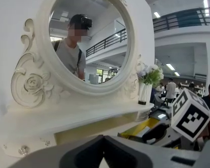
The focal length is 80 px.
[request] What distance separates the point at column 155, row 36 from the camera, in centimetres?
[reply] 223.4 cm.
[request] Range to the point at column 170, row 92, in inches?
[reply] 106.3 in.
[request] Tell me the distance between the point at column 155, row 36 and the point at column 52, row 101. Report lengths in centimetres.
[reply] 326.9 cm.
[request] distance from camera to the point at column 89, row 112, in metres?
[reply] 0.262 m.
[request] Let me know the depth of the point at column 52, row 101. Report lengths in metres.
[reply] 0.238 m.
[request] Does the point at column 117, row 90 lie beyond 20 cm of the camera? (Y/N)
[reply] Y.
